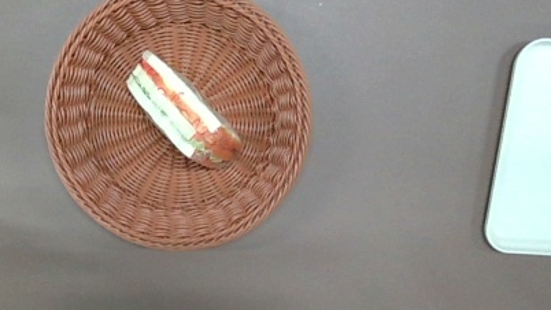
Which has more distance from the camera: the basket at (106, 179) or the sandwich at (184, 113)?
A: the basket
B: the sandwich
A
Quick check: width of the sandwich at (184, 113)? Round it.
2 inches
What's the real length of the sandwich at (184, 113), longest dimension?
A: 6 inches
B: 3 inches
A
